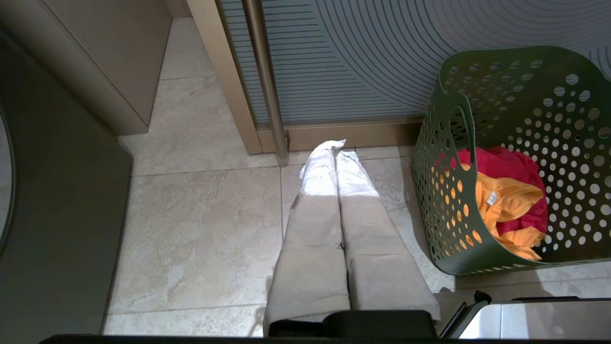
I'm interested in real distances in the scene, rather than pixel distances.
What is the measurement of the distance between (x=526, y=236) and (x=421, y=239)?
20.5cm

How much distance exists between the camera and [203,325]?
0.648m

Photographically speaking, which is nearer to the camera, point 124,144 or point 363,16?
point 363,16

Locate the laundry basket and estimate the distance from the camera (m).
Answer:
(439, 200), 0.565 m

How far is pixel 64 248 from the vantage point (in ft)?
1.778

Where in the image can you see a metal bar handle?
(267, 81)

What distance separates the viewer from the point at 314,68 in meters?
0.578

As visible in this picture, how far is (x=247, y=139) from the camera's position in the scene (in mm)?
758

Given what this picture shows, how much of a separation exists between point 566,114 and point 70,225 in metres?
0.951

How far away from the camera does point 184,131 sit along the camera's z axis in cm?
88.6

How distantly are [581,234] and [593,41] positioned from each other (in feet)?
1.122

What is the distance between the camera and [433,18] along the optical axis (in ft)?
1.629

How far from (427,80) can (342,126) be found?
8.27 inches

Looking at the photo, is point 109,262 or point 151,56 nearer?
point 109,262

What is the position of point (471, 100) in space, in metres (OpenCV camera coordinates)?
(0.356, -0.154, 0.664)

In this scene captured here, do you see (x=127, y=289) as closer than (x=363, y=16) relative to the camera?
No

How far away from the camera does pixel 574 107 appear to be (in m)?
0.564

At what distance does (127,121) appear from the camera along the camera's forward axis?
2.676 feet

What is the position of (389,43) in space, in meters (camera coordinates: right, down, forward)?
(0.144, -0.222, 0.536)
